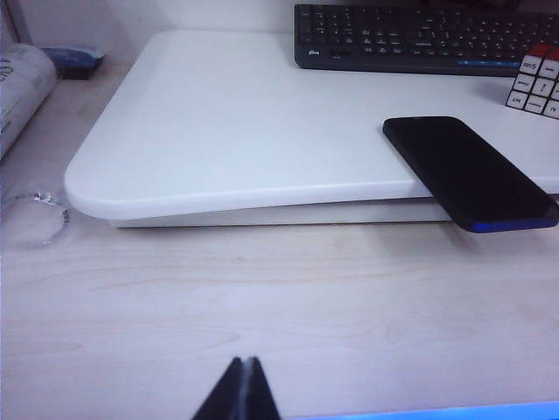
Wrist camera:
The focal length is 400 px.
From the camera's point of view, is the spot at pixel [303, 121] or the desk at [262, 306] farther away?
The spot at pixel [303, 121]
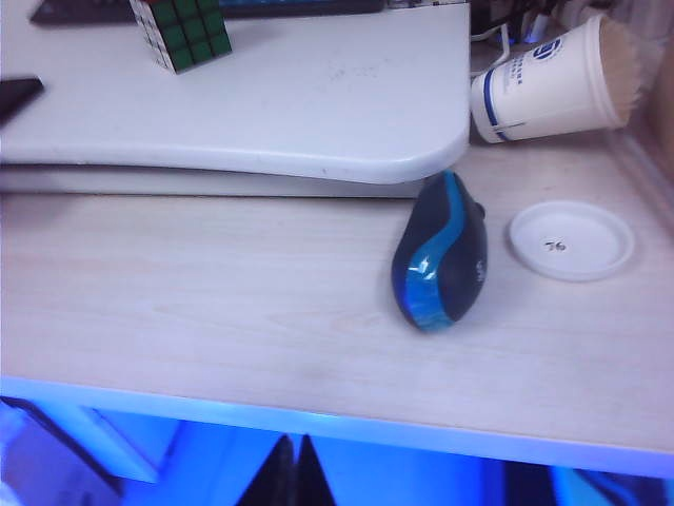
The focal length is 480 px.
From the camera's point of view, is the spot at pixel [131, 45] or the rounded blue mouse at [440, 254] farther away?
The spot at pixel [131, 45]
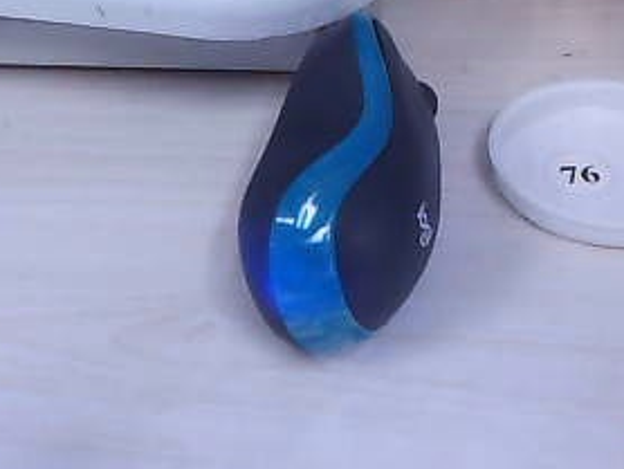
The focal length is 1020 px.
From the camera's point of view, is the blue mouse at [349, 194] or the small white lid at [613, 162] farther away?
The small white lid
